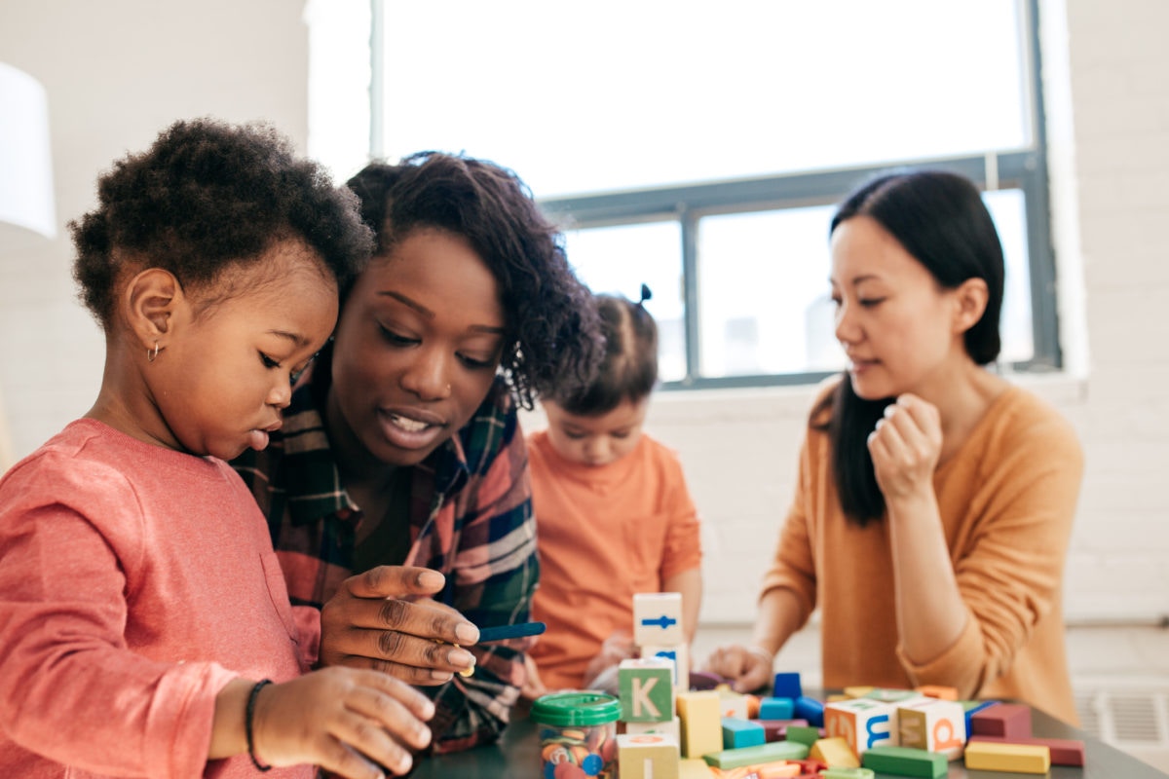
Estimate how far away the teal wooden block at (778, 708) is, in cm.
91.9
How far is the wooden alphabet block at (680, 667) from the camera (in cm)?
92.7
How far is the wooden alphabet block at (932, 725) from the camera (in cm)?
79.0
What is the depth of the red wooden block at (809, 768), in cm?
75.7
